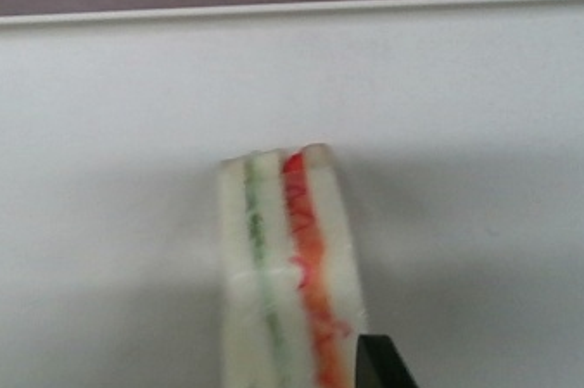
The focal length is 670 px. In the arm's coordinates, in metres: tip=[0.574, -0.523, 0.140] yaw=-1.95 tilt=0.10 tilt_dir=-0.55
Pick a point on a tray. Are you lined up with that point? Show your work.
Tray: at (526, 140)
Spot straight below the gripper: (179, 225)
Gap right in the picture: about 0.155 m
Gap up in the picture: about 0.037 m
Picture right, in the arm's axes = (cos(yaw), sin(yaw)) = (cos(-1.95), sin(-1.95)) = (-0.370, -0.929)
Picture up, in the arm's axes = (-sin(yaw), cos(yaw)) = (0.929, -0.370)
Move = gap right * picture right + gap up * picture up = 0.155 * (-0.370, -0.929) + 0.037 * (0.929, -0.370) = (-0.023, -0.158) m
New position = tip + move = (0.574, -0.523) + (-0.023, -0.158) = (0.551, -0.681) m
Length of the move = sqrt((-0.023)^2 + (-0.158)^2) = 0.160 m
Lined up (within 0.02 m)? 0.160 >= 0.02, so no
